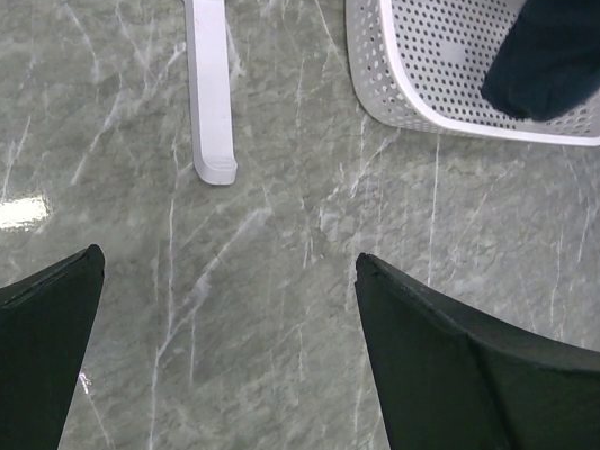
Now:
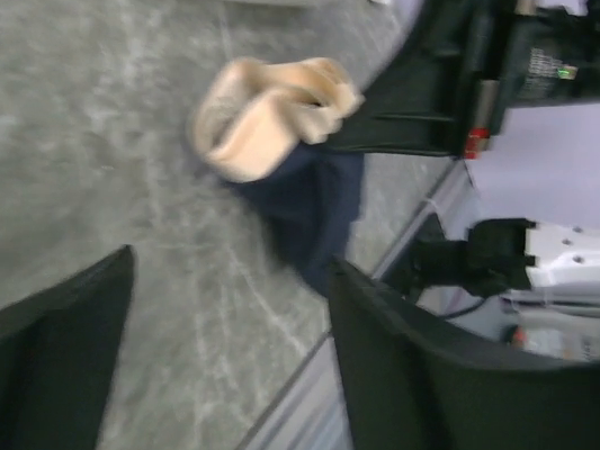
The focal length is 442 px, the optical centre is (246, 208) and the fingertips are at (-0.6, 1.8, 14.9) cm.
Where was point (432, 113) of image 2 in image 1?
out of view
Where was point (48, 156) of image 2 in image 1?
[286, 241]
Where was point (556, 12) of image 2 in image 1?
out of view
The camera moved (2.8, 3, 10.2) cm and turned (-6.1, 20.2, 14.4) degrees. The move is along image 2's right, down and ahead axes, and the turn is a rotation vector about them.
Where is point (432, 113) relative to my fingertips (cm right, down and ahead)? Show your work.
Same point in image 1: out of view, so can't triangulate
Depth ≈ 27.3 cm
Right of the camera ≈ 11.6 cm
Down from the camera ≈ -6.0 cm
From the fingertips = (right, down, depth) - fingertips = (11.6, -6.0, 27.3) - (-0.6, 1.8, 14.9) = (12.2, -7.8, 12.4) cm
Between the fingers? no
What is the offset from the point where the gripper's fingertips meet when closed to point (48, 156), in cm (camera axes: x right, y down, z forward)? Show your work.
Same point in image 1: (286, 241)
Lens distortion: small
Corrected for the turn = (286, 241) rotated by (6.1, -20.2, -14.4) degrees = (130, 203)
Parallax in x = 130 - 48 = 82 px
Pixels from centre = 130 - 246 = -116 px
Depth = (focal length * move right - pixels from centre * move ahead) / parallax = (442 * 2.8 - (-116) * 10.2) / 82 = (1237.6 - (-1183.2)) / 82 = 2420.8 / 82 = 29.5 cm
Right of the camera = (x - centre x) * depth / focal length = (48 - 246) * 29.5 / 442 = -13.2 cm
Down from the camera = (y - centre y) * depth / focal length = (156 - 208) * 29.5 / 442 = -3.5 cm
From the fingertips = (right, down, depth) - fingertips = (-13.2, -3.5, 29.5) - (-0.6, 1.8, 14.9) = (-12.6, -5.3, 14.6) cm
Between the fingers? no
